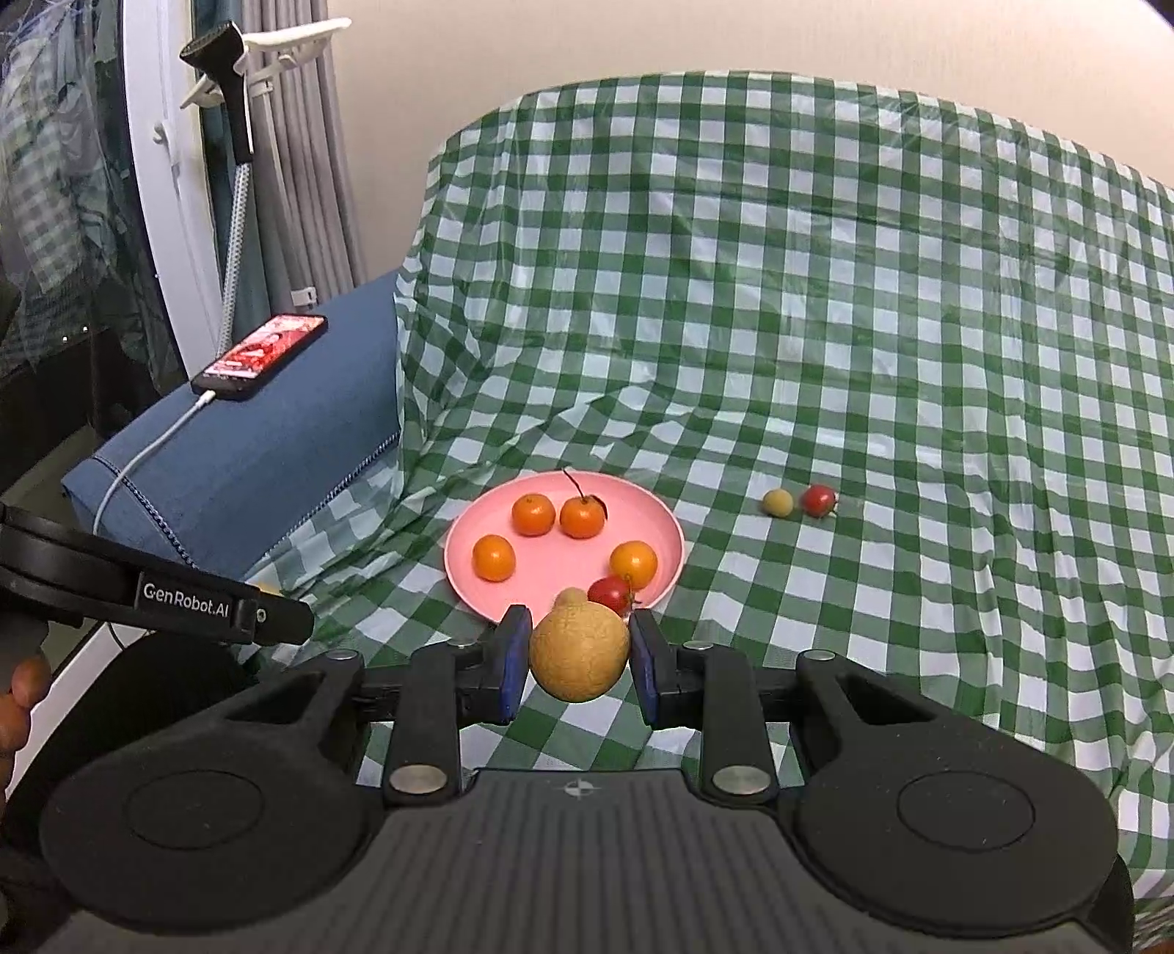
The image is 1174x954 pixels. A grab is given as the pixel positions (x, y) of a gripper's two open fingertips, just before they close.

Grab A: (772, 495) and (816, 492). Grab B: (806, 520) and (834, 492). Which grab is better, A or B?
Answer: B

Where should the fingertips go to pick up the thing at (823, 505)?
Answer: [[788, 489], [849, 516]]

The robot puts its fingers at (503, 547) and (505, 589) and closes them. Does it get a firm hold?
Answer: Yes

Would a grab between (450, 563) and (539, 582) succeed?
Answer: No

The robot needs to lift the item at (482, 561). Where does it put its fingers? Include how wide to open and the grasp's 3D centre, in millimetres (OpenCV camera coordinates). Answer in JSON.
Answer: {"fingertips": [[467, 564], [526, 560]], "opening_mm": 51, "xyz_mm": [-72, 59, 453]}

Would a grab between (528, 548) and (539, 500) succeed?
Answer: Yes

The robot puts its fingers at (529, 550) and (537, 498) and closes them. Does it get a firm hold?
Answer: Yes

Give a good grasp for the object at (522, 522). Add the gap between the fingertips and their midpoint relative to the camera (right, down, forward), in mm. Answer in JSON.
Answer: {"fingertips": [[507, 542], [558, 504]], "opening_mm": 65, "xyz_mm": [-43, 28, 491]}

